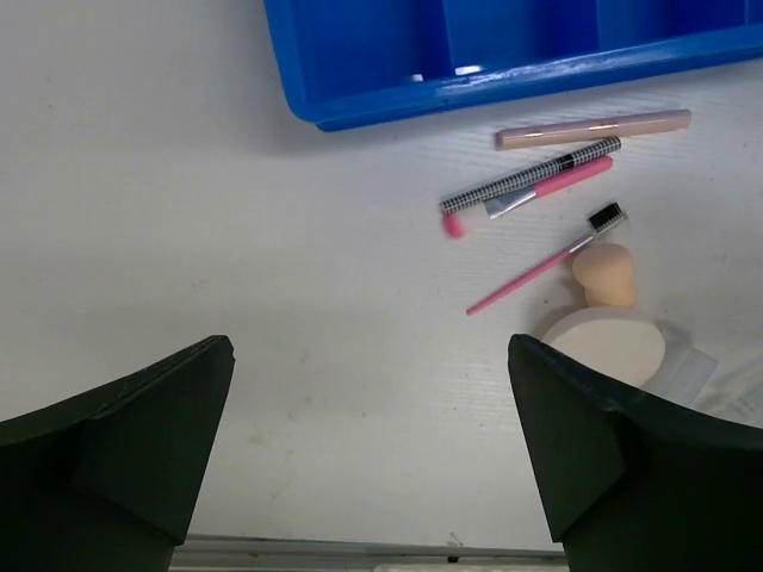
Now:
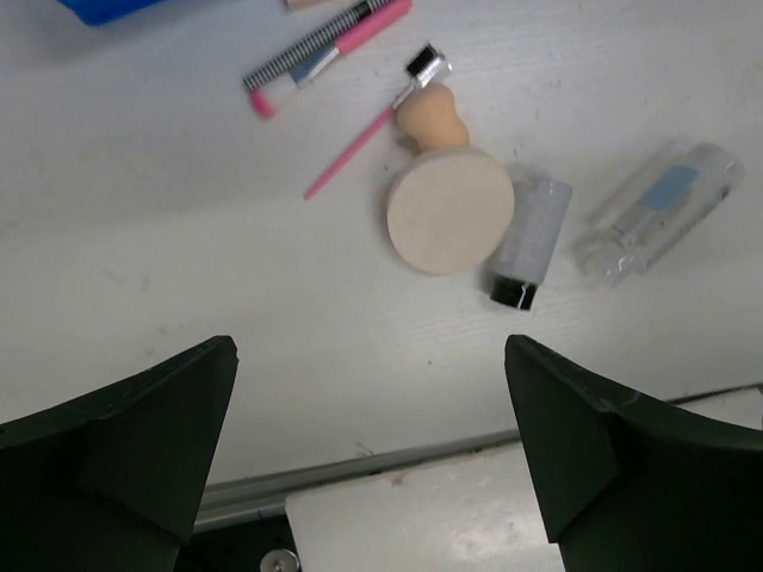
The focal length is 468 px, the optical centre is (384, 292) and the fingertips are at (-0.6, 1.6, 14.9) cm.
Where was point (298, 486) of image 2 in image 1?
[381, 554]
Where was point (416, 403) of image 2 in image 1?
[513, 509]
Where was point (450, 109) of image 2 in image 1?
[626, 272]
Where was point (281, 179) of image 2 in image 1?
[450, 293]
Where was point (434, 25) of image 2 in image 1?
[626, 187]
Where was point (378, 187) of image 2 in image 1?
[536, 317]
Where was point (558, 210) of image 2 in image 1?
[701, 380]
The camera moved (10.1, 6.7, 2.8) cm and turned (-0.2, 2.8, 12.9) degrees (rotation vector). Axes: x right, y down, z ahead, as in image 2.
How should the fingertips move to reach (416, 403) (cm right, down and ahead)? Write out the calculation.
In image 1: (513, 509)
Lens distortion: small
With the camera's turn undone = (513, 509) rotated by (0.2, -2.8, -12.9) degrees = (533, 473)
Parallax in x = 533 - 416 = 117 px
Pixels from centre = 533 - 384 = 149 px
Depth = (focal length · move right - pixels from centre · move ahead) / parallax = (468 · 10.1 - 149 · 2.8) / 117 = (4726.8 - 417.2) / 117 = 4309.6 / 117 = 36.8 cm
Right of the camera = (x - centre x) · depth / focal length = (416 - 384) · 36.8 / 468 = 2.5 cm
Down from the camera = (y - centre y) · depth / focal length = (403 - 292) · 36.8 / 468 = 8.7 cm
Offset = (right, down, depth) - fingertips = (2.5, 8.7, 36.8) - (-0.6, 1.6, 14.9) = (3.1, 7.1, 21.9) cm
Between the fingers? no
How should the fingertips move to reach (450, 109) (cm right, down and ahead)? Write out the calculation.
In image 1: (626, 272)
Lens distortion: small
With the camera's turn undone = (626, 272) rotated by (0.2, -2.8, -12.9) degrees = (588, 221)
Parallax in x = 588 - 450 = 138 px
Pixels from centre = 588 - 384 = 204 px
Depth = (focal length · move right - pixels from centre · move ahead) / parallax = (468 · 10.1 - 204 · 2.8) / 138 = (4726.8 - 571.2) / 138 = 4155.6 / 138 = 30.1 cm
Right of the camera = (x - centre x) · depth / focal length = (450 - 384) · 30.1 / 468 = 4.2 cm
Down from the camera = (y - centre y) · depth / focal length = (109 - 292) · 30.1 / 468 = -11.8 cm
Offset = (right, down, depth) - fingertips = (4.2, -11.8, 30.1) - (-0.6, 1.6, 14.9) = (4.8, -13.4, 15.2) cm
Between the fingers? no
